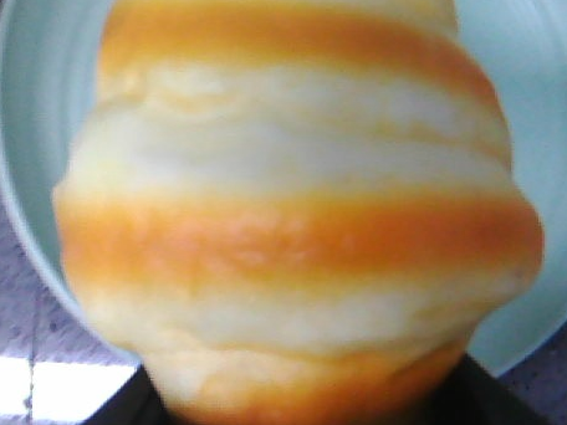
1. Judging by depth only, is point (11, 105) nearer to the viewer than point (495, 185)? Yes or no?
no
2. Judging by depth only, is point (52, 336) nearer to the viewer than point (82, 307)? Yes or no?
no
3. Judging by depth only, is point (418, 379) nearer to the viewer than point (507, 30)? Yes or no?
yes
